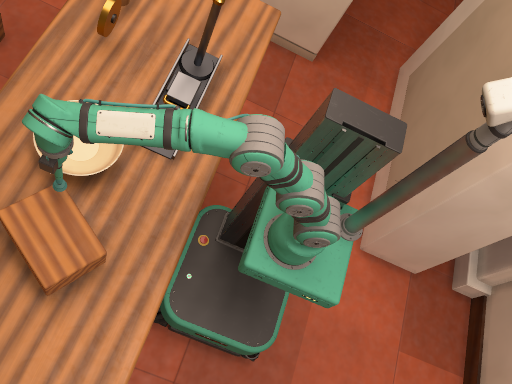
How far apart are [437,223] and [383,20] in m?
1.79

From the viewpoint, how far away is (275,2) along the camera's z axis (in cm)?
268.8

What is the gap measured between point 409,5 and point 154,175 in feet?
9.28

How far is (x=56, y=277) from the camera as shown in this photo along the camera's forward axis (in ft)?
3.67

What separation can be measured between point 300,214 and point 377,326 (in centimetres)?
156.1

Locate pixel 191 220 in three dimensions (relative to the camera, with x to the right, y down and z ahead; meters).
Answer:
(-0.182, 0.080, 1.371)

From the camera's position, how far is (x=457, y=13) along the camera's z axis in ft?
8.73

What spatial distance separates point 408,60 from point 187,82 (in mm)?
2057

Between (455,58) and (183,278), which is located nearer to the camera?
(183,278)

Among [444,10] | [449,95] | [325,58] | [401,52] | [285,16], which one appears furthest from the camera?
[444,10]

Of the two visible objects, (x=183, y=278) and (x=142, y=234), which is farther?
(x=183, y=278)

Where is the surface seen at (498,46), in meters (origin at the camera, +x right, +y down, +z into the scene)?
(1.026, -0.616, 2.057)

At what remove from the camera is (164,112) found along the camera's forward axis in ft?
2.89

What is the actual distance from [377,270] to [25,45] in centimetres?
212.2

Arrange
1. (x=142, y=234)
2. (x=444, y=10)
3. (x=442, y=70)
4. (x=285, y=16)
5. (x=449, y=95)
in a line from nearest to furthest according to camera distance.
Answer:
(x=142, y=234) → (x=449, y=95) → (x=442, y=70) → (x=285, y=16) → (x=444, y=10)

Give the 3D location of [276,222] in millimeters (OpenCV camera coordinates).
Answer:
(58, 86, 1367)

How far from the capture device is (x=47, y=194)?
118.4 centimetres

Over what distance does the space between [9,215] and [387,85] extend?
253.3cm

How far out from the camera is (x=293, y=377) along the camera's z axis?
219.8cm

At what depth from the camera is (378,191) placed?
264.7 cm

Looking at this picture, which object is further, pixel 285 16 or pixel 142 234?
pixel 285 16

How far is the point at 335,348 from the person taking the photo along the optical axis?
2314mm

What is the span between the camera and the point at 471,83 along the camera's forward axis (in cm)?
214.4
